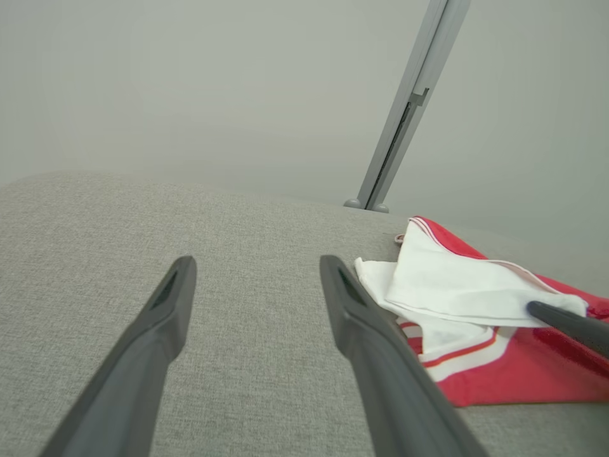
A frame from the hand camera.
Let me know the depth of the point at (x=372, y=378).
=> 6.8 cm
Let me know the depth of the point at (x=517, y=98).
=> 67.5 cm
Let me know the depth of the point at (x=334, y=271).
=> 9.7 cm
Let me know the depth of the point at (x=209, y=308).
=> 21.0 cm
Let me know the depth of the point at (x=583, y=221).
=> 83.7 cm
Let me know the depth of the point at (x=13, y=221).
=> 24.8 cm
